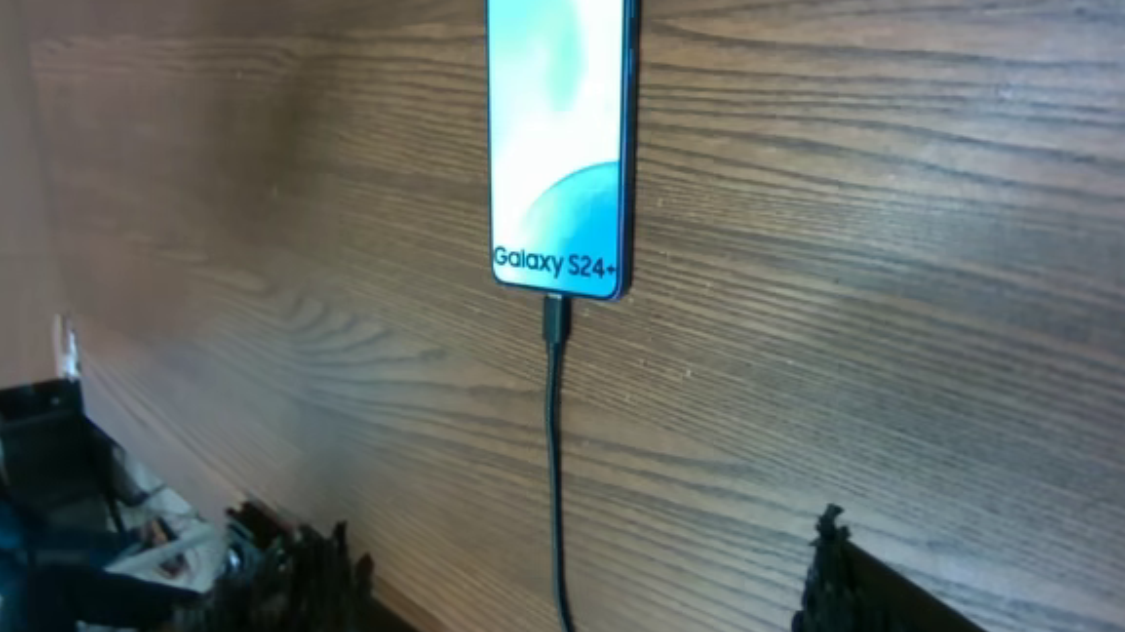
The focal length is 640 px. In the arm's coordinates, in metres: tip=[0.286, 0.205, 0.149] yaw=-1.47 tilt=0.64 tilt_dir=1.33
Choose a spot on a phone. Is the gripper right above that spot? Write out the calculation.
Phone: pixel (560, 28)
Spot straight below the gripper: (845, 350)
Gap right in the image ≈ -0.121 m
Gap up in the image ≈ 0.119 m
Image right, in the arm's axes = (cos(yaw), sin(yaw)) = (cos(-1.47), sin(-1.47)) = (0.101, -0.995)
Image up, in the arm's axes = (-sin(yaw), cos(yaw)) = (0.995, 0.101)
Move = gap right · image right + gap up · image up = -0.121 · (0.101, -0.995) + 0.119 · (0.995, 0.101) = (0.106, 0.132) m
Goal = tip + move = (0.286, 0.205) + (0.106, 0.132) = (0.392, 0.337) m
Length of the move = √(0.106² + 0.132²) = 0.169 m
Lined up (within 0.02 m)? 0.169 ≥ 0.02, so no
